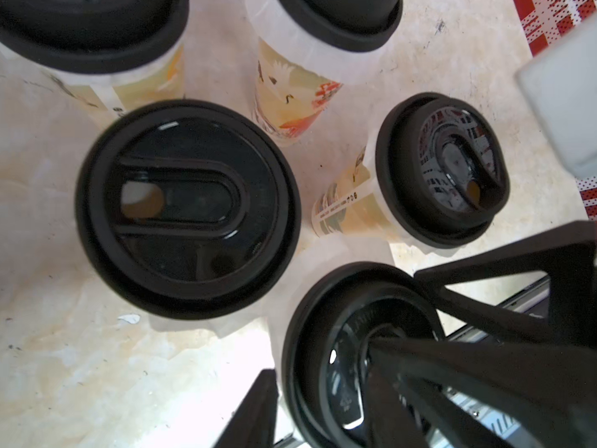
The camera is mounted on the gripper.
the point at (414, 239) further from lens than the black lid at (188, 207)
Yes.
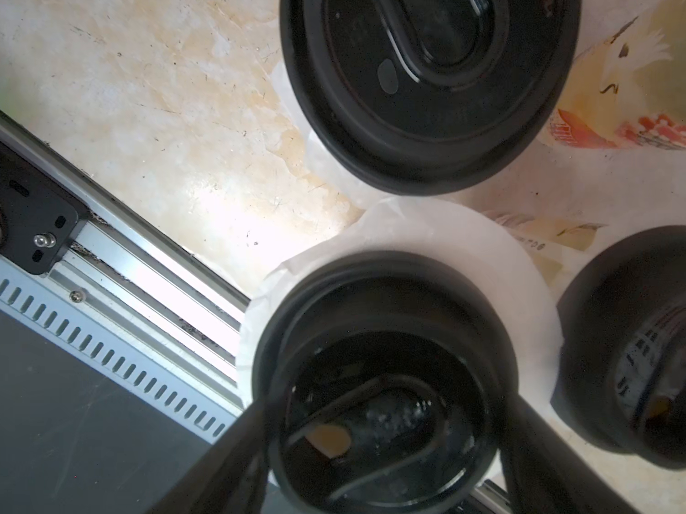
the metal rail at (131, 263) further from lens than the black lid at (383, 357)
Yes.
